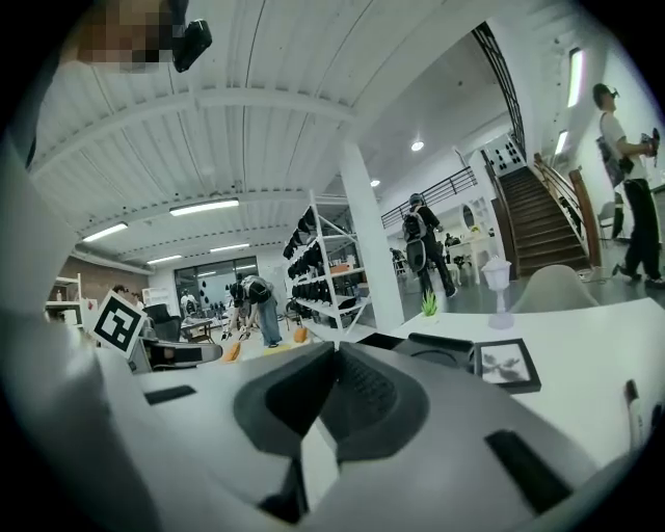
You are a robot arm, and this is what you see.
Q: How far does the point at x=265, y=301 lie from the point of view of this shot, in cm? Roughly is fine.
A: about 208 centimetres
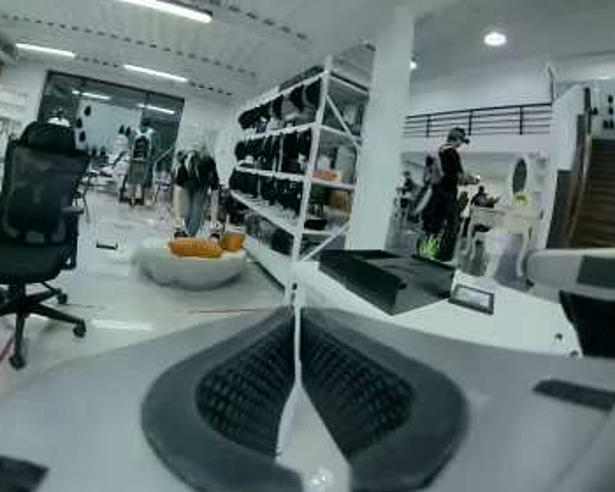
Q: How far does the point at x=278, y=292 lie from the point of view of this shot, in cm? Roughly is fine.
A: about 243 centimetres
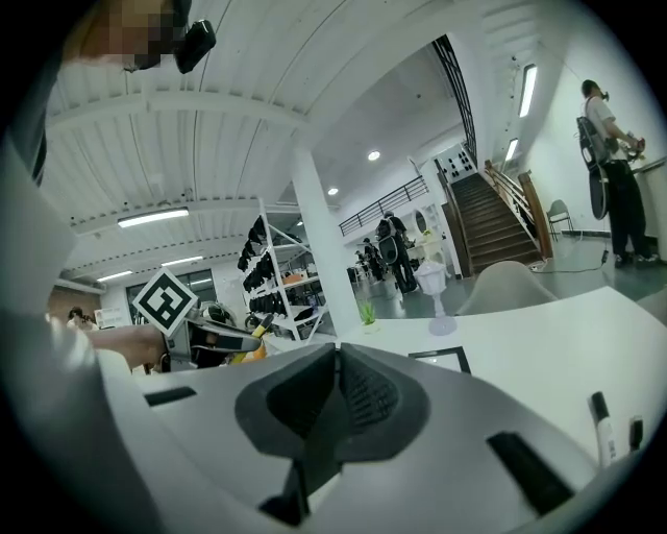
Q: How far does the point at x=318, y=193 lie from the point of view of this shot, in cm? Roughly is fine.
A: about 180 centimetres
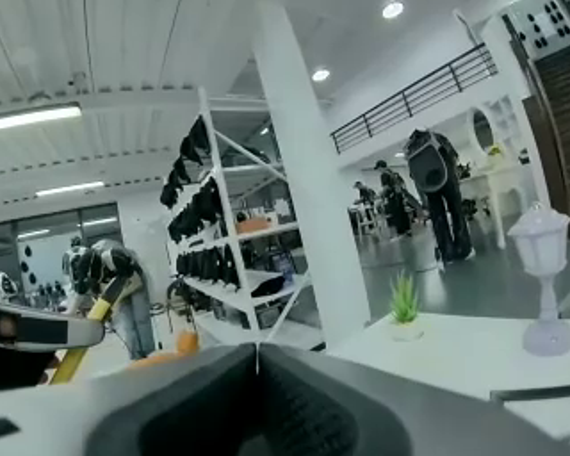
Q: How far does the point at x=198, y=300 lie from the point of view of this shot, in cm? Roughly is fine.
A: about 338 centimetres
